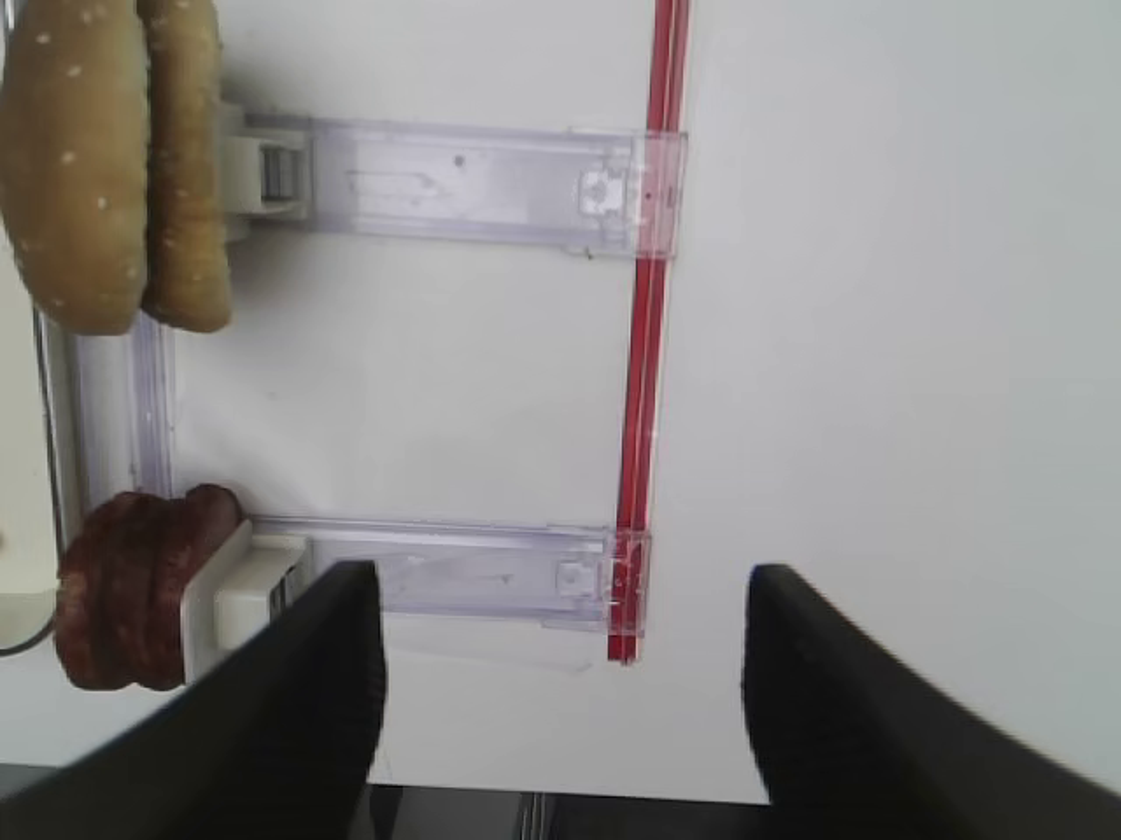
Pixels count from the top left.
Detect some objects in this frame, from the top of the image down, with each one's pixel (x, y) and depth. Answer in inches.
1. toy burger bun: [74, 119], 6.8 in
2. white plastic clip: [265, 174], 9.2 in
3. clear plastic rail: [615, 195], 10.6 in
4. toy burger bun: [188, 289], 8.1 in
5. red tape strip: [634, 482], 11.6 in
6. white plastic clip: [251, 578], 10.4 in
7. brown toy meat patty: [125, 580], 9.5 in

